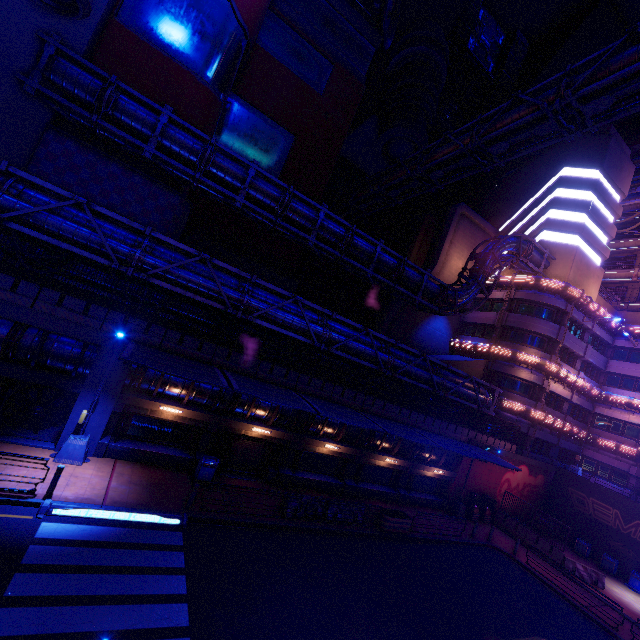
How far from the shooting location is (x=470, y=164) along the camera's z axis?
71.3ft

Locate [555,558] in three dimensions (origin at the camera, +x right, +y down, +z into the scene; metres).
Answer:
(17.02, 17.24, 23.12)

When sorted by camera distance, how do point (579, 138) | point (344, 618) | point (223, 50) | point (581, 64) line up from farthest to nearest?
point (579, 138) → point (223, 50) → point (581, 64) → point (344, 618)

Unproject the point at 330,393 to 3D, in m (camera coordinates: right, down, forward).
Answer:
(0.66, 4.64, 20.19)

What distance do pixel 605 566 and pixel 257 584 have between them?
30.7 meters

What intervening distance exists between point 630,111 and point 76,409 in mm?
28731

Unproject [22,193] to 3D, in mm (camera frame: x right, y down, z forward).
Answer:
(-11868, -5046, 12766)

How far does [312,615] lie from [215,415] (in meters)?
9.59

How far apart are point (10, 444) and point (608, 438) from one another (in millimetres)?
47395

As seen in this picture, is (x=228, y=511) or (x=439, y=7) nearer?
(x=228, y=511)

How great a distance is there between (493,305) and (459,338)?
16.6ft

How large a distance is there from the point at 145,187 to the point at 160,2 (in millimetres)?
10736

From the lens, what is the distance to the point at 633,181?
41.4 meters

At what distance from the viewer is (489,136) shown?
62.2 ft

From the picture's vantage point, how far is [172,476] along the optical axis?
15.7 m

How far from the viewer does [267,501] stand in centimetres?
1677

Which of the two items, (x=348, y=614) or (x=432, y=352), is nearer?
(x=348, y=614)

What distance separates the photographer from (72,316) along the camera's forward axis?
14.1 meters

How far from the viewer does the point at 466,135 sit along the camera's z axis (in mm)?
21062

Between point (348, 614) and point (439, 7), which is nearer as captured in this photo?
point (348, 614)

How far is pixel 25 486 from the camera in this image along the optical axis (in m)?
11.5

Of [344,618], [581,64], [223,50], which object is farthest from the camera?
[223,50]

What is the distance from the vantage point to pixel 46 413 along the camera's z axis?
14.5 meters
